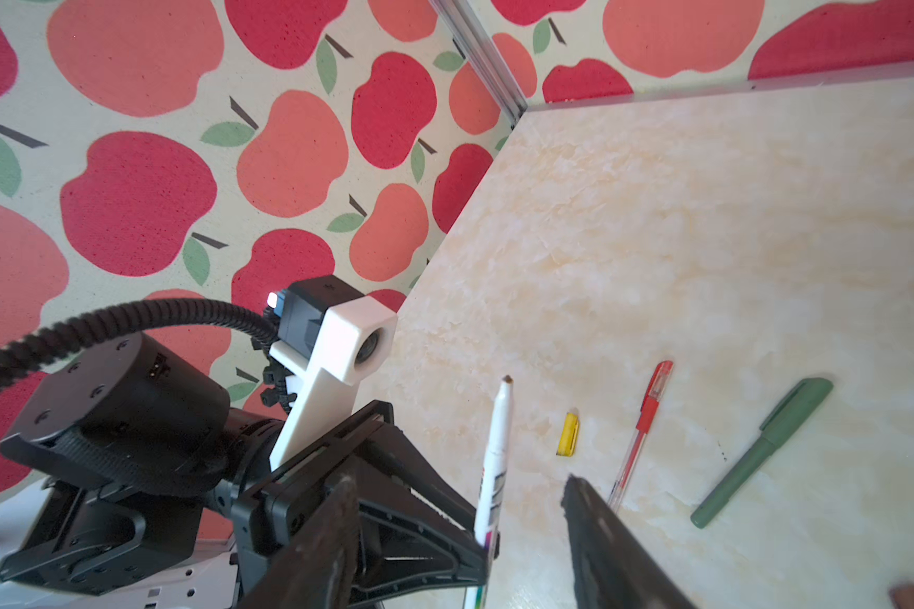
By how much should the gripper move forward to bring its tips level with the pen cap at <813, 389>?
14.5 cm in the pointing direction.

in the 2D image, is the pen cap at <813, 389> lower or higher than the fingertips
The pen cap at <813, 389> is higher in the 2D image.

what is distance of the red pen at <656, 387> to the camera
The depth is 33.2 cm.

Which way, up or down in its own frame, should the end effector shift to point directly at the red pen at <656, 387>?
It's down in the gripper's frame.

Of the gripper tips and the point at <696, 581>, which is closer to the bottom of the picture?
The point at <696, 581> is closer to the bottom edge than the gripper tips.

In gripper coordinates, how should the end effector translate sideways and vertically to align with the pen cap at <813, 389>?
Move the gripper 26.2 cm to the right and 8.3 cm down.

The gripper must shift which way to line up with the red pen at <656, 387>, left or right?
My answer: right.

